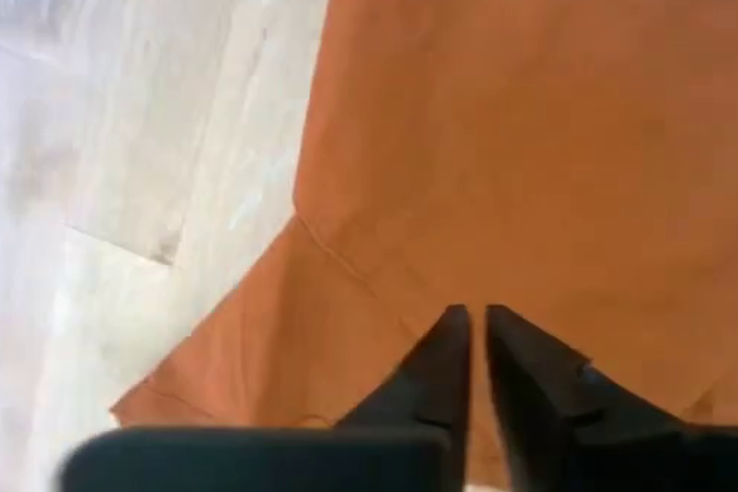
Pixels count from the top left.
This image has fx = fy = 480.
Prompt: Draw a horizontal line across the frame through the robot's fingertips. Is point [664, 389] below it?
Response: Yep.

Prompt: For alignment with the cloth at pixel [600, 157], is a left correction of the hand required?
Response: nope

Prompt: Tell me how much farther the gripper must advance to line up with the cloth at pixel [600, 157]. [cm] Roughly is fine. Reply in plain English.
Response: The forward distance from the fingertips along the tool axis to the cloth at pixel [600, 157] is 6 cm.

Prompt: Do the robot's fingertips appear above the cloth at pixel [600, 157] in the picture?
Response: Nope.

